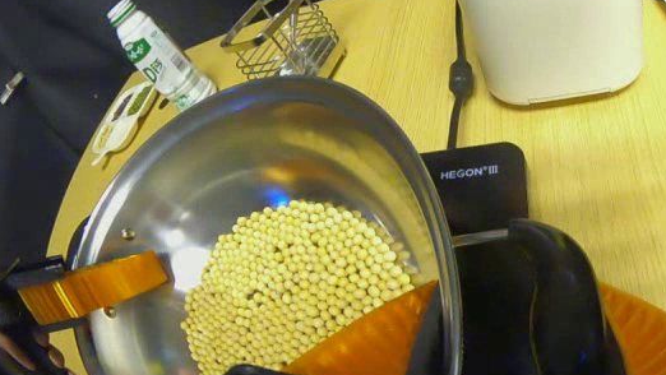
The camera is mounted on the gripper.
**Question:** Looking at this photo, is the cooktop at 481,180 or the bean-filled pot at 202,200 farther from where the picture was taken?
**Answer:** The bean-filled pot, it's more distant.

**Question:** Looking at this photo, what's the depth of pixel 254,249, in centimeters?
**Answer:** 26.9 centimeters.

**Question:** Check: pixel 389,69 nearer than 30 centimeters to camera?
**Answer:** No

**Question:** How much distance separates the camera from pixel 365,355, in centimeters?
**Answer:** Looks like 10.1 centimeters.

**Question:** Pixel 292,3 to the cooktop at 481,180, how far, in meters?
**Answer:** It comes to 0.291 meters.

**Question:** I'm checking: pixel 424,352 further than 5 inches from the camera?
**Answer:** No

